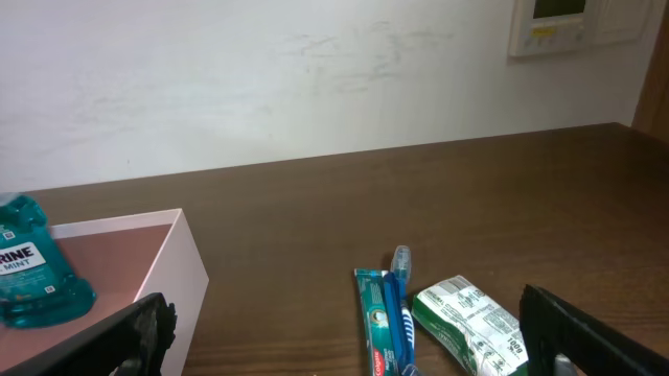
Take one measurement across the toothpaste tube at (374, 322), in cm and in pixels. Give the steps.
Physical size ≈ 2.0 cm
Edge pixels: (363, 324), (388, 320)
Size in pixels = √((388 - 363)² + (324 - 320)²) = 25 px
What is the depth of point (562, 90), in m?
0.597
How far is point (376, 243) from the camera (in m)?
0.392
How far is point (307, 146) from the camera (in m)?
0.620
